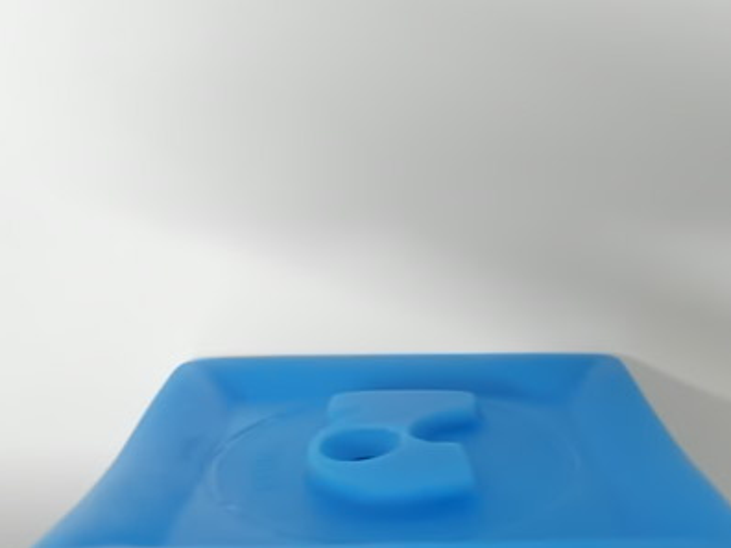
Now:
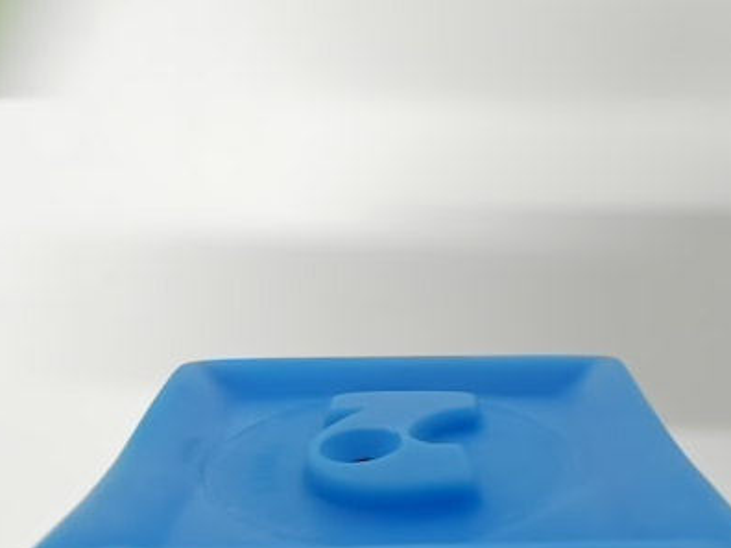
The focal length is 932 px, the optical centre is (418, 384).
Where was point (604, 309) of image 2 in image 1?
[390, 46]
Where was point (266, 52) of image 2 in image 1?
out of view
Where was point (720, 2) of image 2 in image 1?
out of view
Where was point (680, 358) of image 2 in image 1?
[527, 218]
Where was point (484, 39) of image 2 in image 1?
out of view
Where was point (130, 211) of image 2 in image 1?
out of view
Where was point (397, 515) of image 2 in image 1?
moved
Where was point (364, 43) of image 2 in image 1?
out of view
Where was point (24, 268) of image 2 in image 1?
out of view
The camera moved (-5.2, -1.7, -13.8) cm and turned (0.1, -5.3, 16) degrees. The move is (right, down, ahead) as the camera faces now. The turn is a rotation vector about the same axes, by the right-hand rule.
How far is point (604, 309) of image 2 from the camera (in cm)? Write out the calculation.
In image 1: (390, 46)
Lens distortion: small
With the camera's turn undone = (390, 46) rotated by (-0.1, 5.3, -16) degrees = (384, 58)
Disparity in y = 58 - 309 = -251 px
Pixels from centre = 58 - 384 = -326 px
Depth = (focal length * move down - pixels from centre * move ahead) / disparity = (932 * (-1.7) - (-326) * (-13.8)) / (-251) = (-1584.4 - 4498.8) / (-251) = -6083.2 / (-251) = 24.2 cm
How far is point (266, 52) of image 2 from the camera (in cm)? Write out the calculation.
In image 1: out of view, so can't triangulate
Depth ~ 22.4 cm
